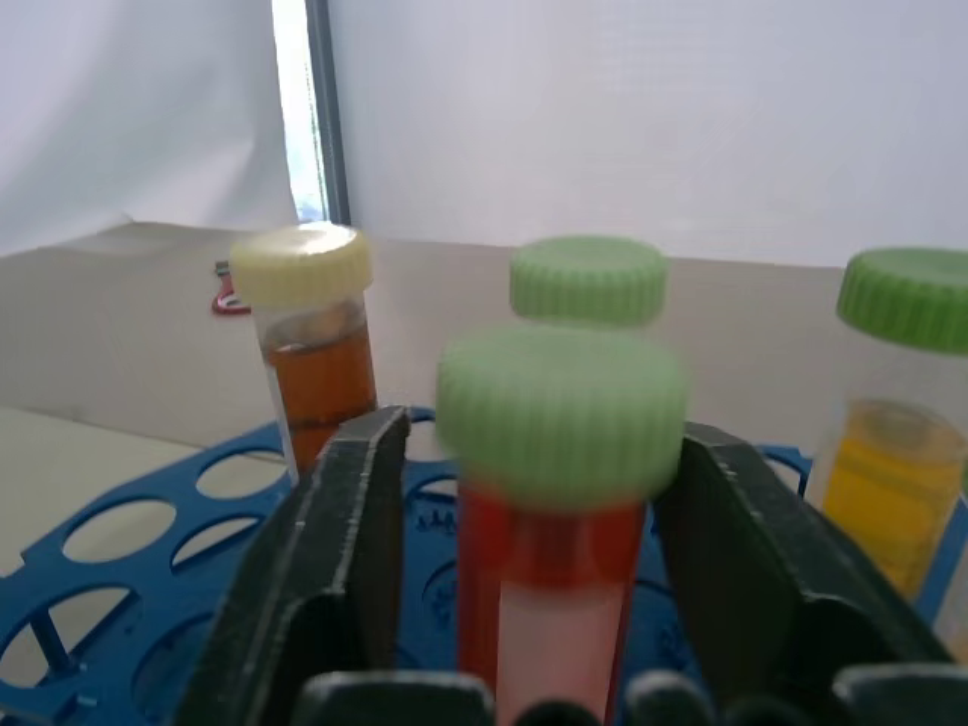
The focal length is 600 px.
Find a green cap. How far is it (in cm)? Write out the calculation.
Location: (566, 416)
Opposite edges: (437, 408), (683, 429)
Apparent size = √((683 - 437)² + (429 - 408)²) = 247 px
Real size ≈ 3.1 cm
Distance = focal length · real size / apparent size = 600 · 3.1 / 247 = 7.5 cm
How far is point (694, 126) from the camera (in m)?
0.767
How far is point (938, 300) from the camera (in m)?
0.110
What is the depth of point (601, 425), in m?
0.069
